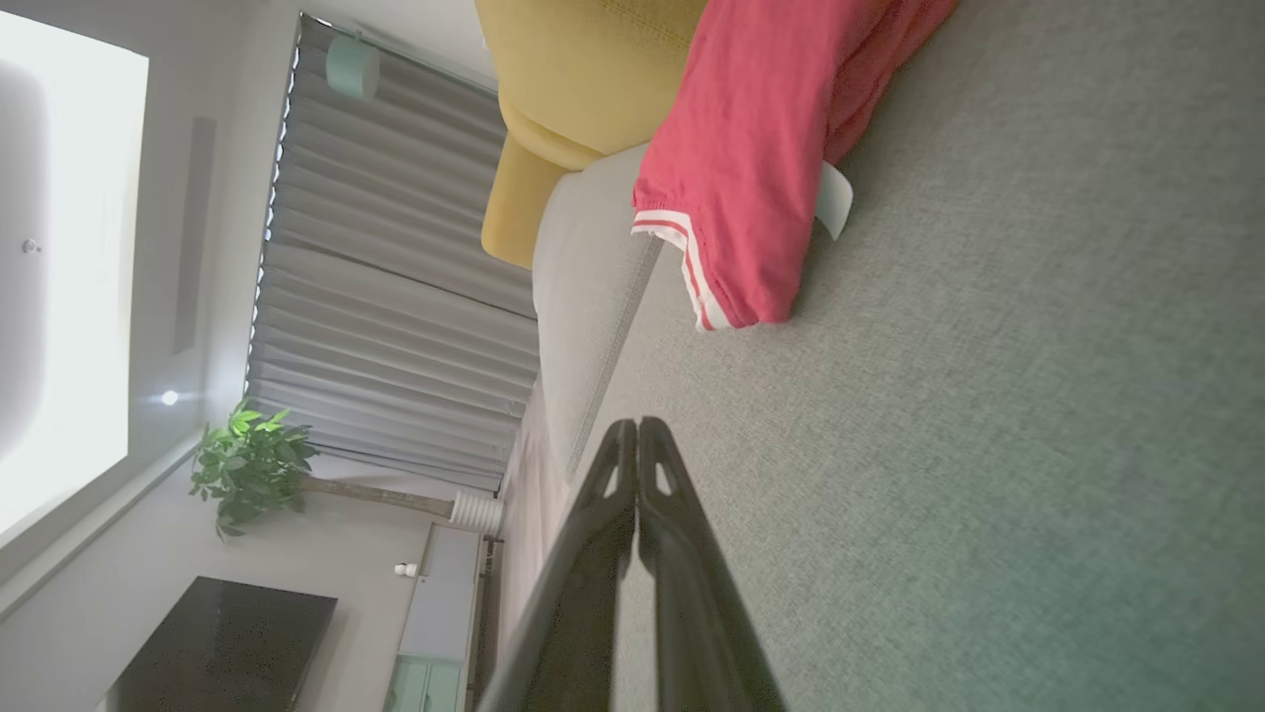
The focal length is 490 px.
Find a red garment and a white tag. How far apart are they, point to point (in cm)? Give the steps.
Red garment: at (793, 62), depth ≈ 17.7 cm
White tag: at (836, 189), depth ≈ 18.5 cm
Gap in the image plane ≈ 4.8 cm
Depth gap = 18.5 - 17.7 = 0.8 cm
Distance = √(gap in the image plane² + depth gap²) = √(4.8² + 0.8²) = 4.9 cm
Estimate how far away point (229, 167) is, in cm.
313.3
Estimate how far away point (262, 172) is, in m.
3.18
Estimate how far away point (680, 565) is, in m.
0.07
